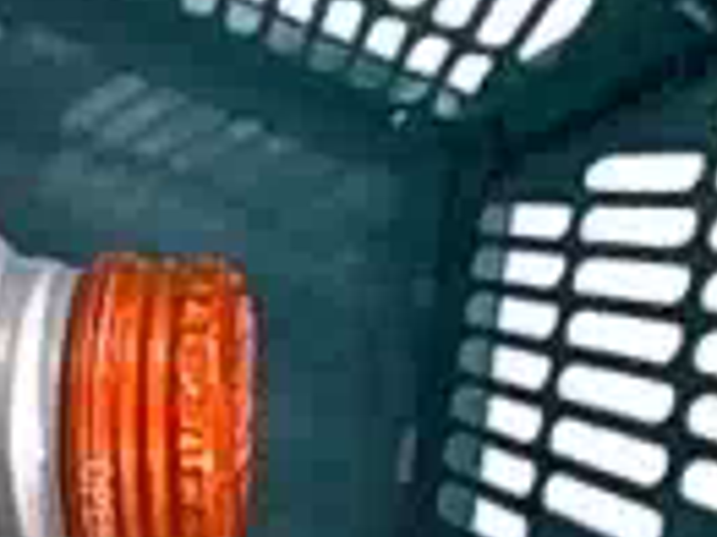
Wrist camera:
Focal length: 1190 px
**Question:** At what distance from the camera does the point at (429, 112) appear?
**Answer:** 34.5 centimeters

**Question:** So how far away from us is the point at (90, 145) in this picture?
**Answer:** 30.8 centimeters

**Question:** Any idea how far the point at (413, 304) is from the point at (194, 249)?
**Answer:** 6.7 centimeters

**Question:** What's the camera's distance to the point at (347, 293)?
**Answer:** 33.4 centimeters

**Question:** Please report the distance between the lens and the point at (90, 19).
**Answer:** 31.3 centimeters

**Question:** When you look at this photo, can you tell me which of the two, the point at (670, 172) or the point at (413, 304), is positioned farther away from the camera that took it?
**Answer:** the point at (413, 304)

